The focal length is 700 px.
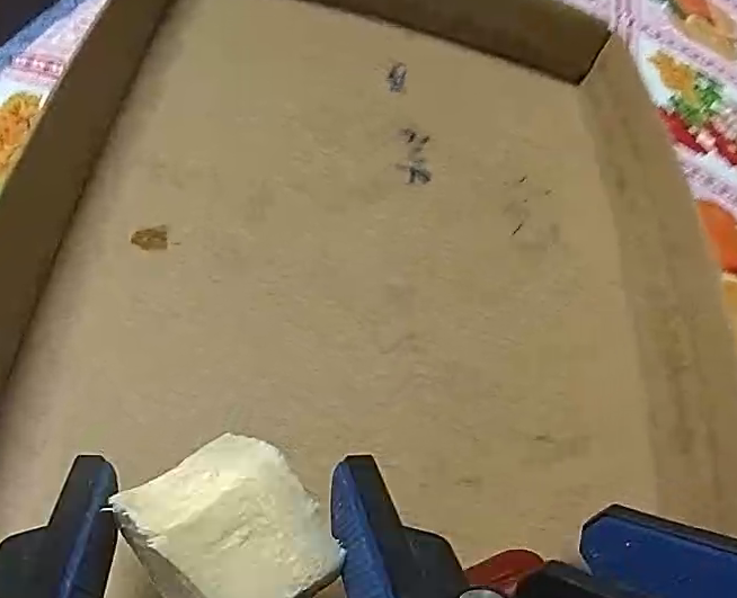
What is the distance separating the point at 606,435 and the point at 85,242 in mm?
168

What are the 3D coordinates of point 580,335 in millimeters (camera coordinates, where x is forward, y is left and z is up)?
(225, -71, -12)

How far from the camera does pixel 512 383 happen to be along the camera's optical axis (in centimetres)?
20.5

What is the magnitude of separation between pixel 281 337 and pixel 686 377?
13.2cm

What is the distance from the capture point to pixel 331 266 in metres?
0.210

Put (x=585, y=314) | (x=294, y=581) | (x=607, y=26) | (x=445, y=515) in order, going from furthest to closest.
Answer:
(x=607, y=26) > (x=585, y=314) > (x=445, y=515) > (x=294, y=581)

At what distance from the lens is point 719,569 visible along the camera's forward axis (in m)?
0.127

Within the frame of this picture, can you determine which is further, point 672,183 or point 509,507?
point 672,183

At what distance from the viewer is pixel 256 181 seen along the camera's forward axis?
0.220 meters

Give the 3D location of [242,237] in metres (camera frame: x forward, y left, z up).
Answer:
(0.206, 0.037, 0.019)

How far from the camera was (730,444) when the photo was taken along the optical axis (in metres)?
0.185

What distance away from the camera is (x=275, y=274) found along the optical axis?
0.202 metres

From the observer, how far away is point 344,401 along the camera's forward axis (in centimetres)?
18.5

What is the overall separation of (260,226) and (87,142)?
6.0 centimetres

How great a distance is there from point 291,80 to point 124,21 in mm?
68

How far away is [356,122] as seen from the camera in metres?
0.251

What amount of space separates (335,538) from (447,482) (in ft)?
0.255

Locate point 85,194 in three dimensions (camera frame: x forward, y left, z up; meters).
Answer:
(0.199, 0.086, 0.033)

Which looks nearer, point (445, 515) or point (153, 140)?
point (445, 515)

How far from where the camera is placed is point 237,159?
224 mm

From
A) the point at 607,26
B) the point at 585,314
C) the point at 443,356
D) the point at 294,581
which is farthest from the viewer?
the point at 607,26

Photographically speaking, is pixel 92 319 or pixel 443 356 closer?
pixel 92 319

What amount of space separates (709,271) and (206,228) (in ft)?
0.544
